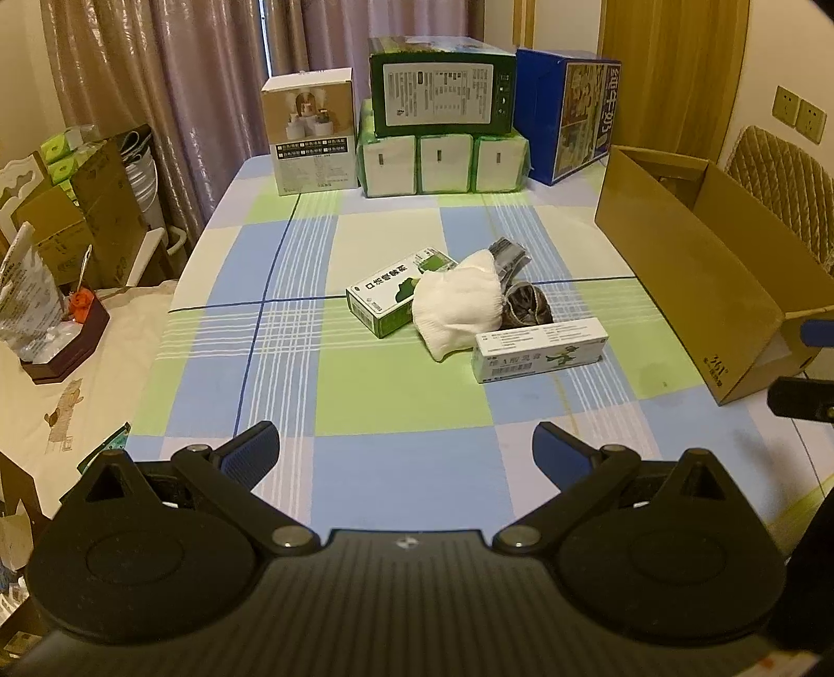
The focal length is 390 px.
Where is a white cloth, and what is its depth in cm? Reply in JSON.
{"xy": [458, 304], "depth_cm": 35.0}
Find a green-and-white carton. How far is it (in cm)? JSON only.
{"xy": [380, 299], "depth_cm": 37.6}
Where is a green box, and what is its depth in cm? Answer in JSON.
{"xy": [430, 85], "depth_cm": 45.1}
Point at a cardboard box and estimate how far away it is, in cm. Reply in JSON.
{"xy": [736, 285], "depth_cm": 26.3}
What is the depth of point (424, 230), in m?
0.507
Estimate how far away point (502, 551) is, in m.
0.058
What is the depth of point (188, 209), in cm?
146.9
